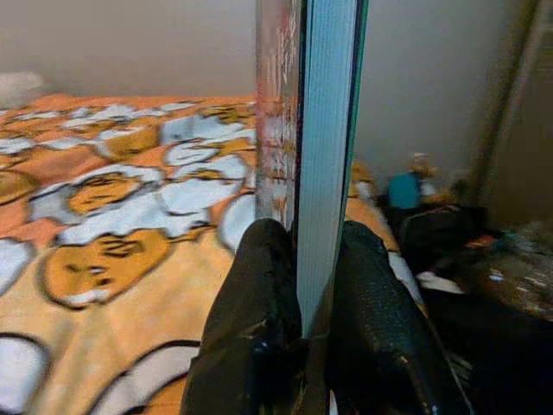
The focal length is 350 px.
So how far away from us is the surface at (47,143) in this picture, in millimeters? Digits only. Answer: 742
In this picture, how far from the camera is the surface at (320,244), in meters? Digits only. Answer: 0.069
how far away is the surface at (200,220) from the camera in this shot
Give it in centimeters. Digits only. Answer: 43.9
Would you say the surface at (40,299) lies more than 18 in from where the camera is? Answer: no
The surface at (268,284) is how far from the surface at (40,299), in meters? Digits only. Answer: 0.347
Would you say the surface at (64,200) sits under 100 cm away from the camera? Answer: yes
